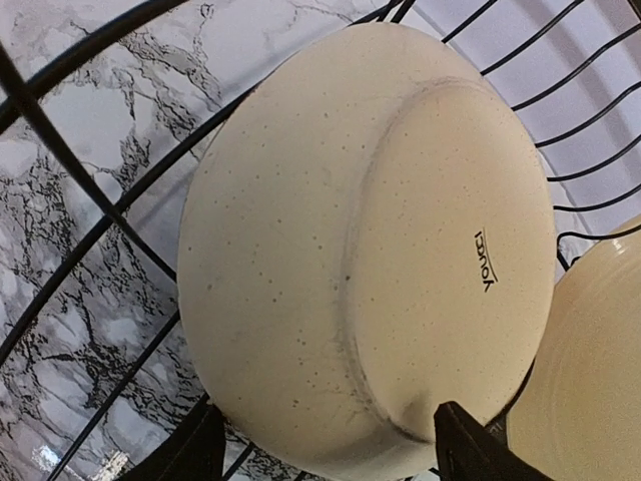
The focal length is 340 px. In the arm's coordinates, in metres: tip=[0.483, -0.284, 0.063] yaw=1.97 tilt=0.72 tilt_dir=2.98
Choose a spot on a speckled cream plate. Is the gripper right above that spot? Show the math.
Speckled cream plate: at (417, 295)
Going straight down, the gripper lands at: (330, 423)
Error right in the image: about 0.022 m
Error up in the image: about 0.039 m
Image right, in the arm's axes = (cos(yaw), sin(yaw)) = (cos(1.97), sin(1.97)) = (-0.389, 0.921)
Image up, in the arm's axes = (-sin(yaw), cos(yaw)) = (-0.921, -0.389)
Move = error right * image right + error up * image up = 0.022 * (-0.389, 0.921) + 0.039 * (-0.921, -0.389) = (-0.044, 0.005) m
Goal = tip + move = (0.483, -0.284) + (-0.044, 0.005) = (0.439, -0.279) m
Length of the move = sqrt((-0.044)^2 + 0.005^2) = 0.044 m
Lined up (within 0.02 m)? 0.044 >= 0.02, so no
